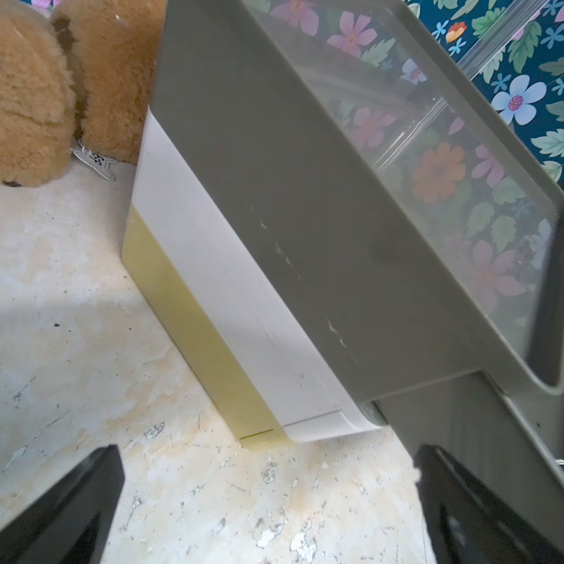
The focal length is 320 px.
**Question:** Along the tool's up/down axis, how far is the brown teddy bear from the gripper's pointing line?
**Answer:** up 10.6 centimeters

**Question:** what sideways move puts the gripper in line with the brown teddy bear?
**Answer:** left 15.7 centimeters

